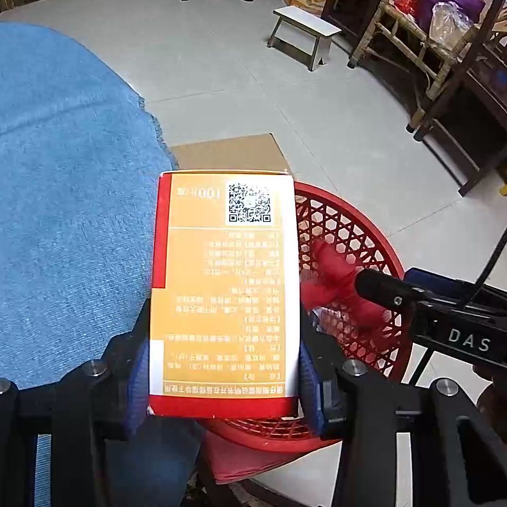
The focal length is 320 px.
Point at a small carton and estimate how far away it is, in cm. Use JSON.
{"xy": [224, 296], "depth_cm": 9.1}
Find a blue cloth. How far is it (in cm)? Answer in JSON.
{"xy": [8, 256], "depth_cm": 18.8}
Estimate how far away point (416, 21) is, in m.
1.10
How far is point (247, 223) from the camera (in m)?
0.10
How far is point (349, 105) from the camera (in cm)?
131.6
